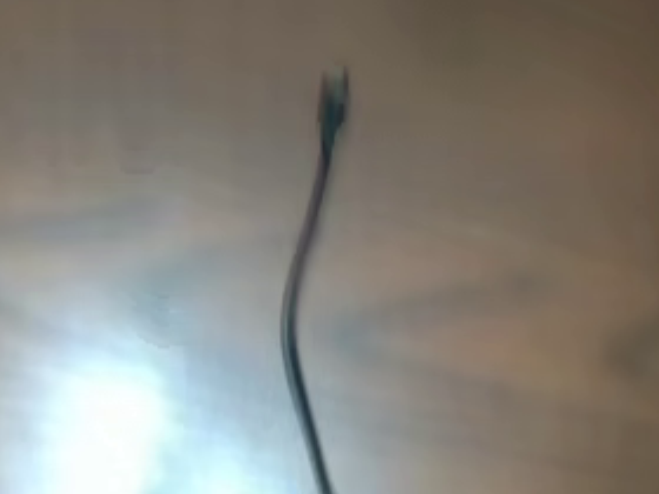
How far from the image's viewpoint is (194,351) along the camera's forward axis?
1.217 feet

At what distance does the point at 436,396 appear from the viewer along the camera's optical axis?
0.38 m

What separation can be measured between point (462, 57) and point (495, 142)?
43 millimetres

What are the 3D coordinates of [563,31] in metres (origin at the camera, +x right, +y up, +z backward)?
(0.110, 0.101, -0.361)

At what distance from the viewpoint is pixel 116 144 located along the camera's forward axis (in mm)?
360

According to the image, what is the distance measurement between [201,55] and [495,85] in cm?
13.9

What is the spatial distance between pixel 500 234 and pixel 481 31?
9.6cm

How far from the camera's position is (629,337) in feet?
1.24

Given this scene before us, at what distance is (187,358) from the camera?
1.218 feet

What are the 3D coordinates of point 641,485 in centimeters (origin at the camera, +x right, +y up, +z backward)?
(15.8, -12.1, -38.4)

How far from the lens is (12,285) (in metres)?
0.36

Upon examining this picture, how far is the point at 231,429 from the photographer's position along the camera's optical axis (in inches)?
14.78

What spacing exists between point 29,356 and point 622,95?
312mm

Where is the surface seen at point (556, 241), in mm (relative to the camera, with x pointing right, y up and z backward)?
(110, 3, -371)

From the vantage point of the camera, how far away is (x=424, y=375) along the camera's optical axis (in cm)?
37.5

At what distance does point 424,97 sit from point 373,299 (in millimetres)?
100

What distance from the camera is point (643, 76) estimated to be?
0.36 meters

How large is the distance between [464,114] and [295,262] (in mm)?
107
